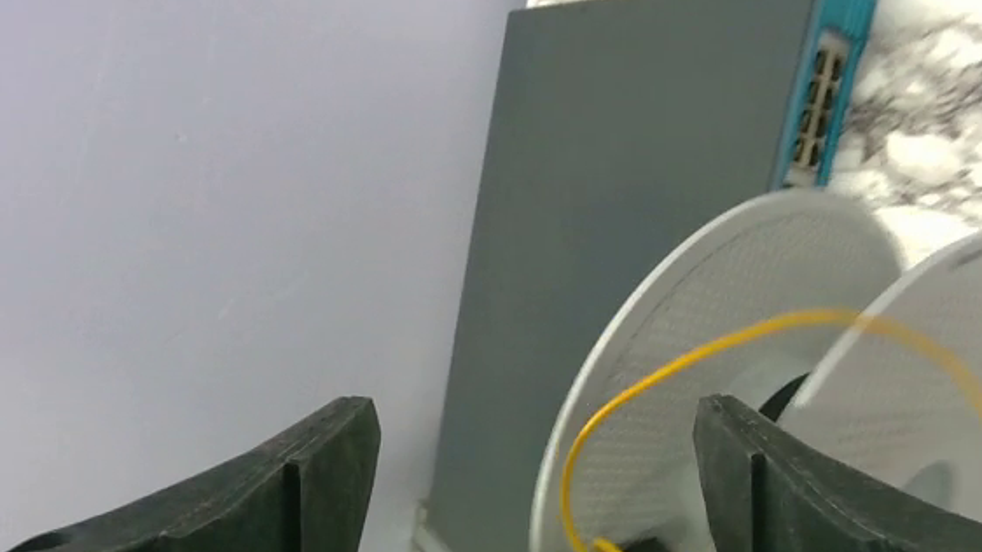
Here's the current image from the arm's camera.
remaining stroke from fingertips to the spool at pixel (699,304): 55 mm.
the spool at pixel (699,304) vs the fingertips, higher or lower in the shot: Higher.
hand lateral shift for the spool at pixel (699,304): Right: 47 mm.
